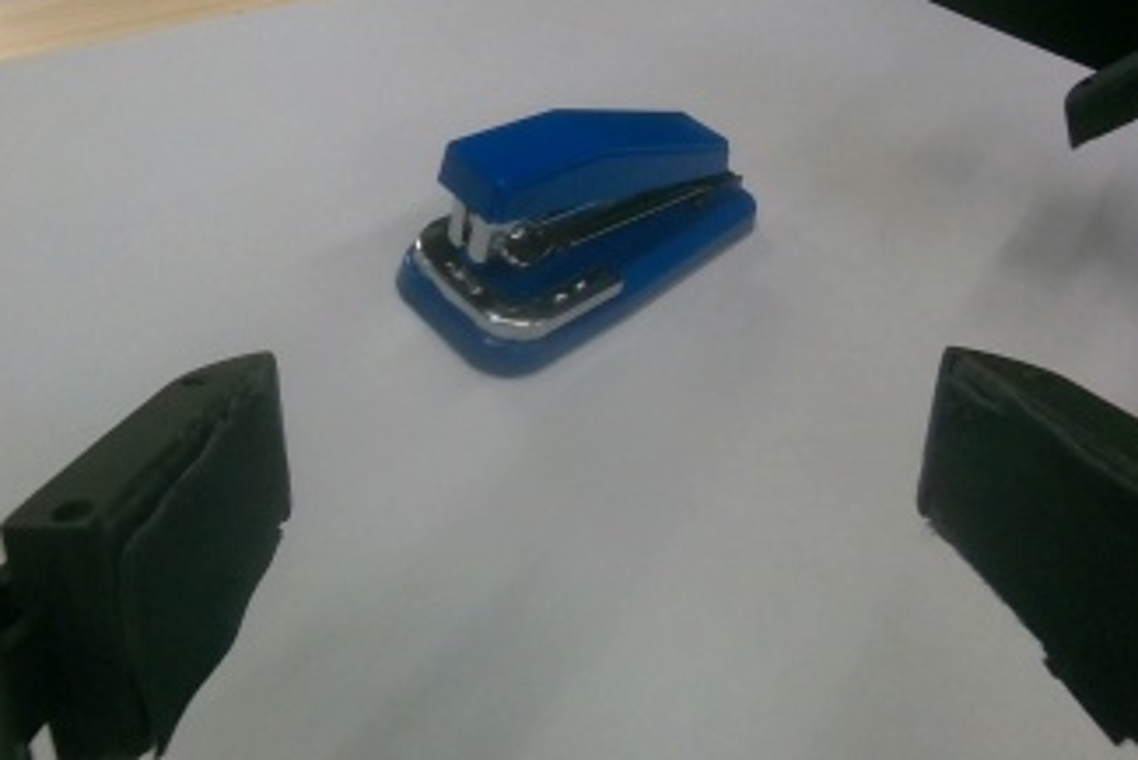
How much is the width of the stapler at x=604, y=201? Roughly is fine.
About 0.07 m, judging by the image.

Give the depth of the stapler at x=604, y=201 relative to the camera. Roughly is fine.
0.23 m.

